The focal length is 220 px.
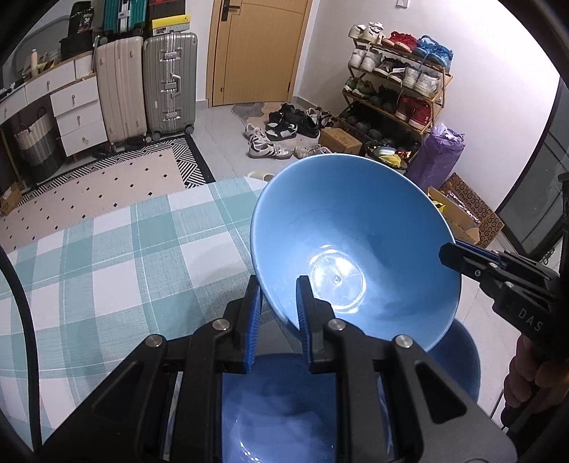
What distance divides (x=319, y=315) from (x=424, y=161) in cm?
167.6

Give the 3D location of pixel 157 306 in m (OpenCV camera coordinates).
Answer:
(-0.184, 0.110, 0.269)

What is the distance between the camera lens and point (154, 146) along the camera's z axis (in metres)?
1.549

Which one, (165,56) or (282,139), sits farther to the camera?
(282,139)

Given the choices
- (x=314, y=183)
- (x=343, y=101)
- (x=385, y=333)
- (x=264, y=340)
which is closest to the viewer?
(x=385, y=333)

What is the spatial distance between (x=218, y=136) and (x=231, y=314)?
2.015 m

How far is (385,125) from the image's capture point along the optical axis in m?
1.650

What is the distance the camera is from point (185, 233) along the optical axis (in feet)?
1.184

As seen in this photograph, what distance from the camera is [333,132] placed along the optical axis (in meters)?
1.750

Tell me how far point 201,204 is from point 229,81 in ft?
8.136

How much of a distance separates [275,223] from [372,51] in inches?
82.29

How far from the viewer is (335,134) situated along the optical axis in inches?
67.14

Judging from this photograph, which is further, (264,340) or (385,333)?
(264,340)

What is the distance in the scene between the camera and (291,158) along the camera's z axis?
170.4 cm

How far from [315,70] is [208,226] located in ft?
9.174

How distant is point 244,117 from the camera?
216.5cm

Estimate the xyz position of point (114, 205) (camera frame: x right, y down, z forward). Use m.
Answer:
(-1.074, -0.156, 1.079)

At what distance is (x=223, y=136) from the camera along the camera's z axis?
1.804m

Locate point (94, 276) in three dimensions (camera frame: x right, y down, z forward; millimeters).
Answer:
(-319, 79, 261)

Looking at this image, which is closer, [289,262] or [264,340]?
[289,262]

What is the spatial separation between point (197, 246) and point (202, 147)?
1557mm

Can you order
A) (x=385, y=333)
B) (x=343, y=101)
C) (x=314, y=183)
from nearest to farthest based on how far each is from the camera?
(x=385, y=333) < (x=314, y=183) < (x=343, y=101)

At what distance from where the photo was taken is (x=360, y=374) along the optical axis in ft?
0.166
